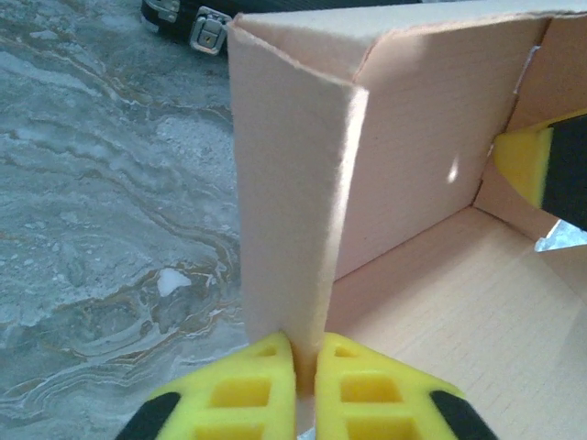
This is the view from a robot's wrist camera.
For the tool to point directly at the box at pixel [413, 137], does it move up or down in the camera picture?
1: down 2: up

2

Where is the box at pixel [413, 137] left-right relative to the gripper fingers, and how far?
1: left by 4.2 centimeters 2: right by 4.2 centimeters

2

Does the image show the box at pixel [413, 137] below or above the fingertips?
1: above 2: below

1

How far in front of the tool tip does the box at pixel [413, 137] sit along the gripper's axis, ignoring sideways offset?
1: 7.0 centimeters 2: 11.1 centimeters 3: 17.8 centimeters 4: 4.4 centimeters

1

